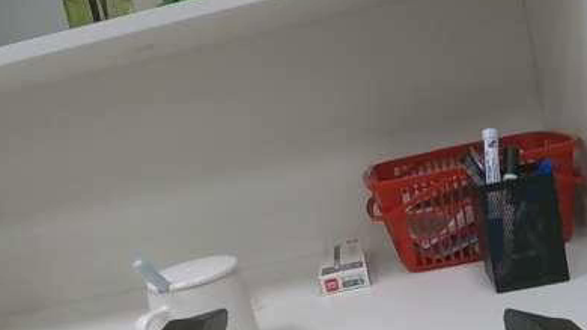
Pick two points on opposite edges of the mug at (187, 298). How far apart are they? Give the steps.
True size ≈ 9.5 cm
Endpoints: (148, 289), (254, 314)
Size in the image = √((254 - 148)² + (314 - 289)²) = 109 px
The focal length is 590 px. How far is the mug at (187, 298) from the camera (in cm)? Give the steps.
Depth = focal length × true size / size in the image = 590 × 9.5 / 109 = 51.4 cm
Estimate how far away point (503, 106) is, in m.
0.811
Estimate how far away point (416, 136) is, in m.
0.825
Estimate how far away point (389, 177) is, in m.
0.812
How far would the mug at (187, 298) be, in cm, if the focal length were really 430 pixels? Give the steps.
Depth = focal length × true size / size in the image = 430 × 9.5 / 109 = 37.5 cm
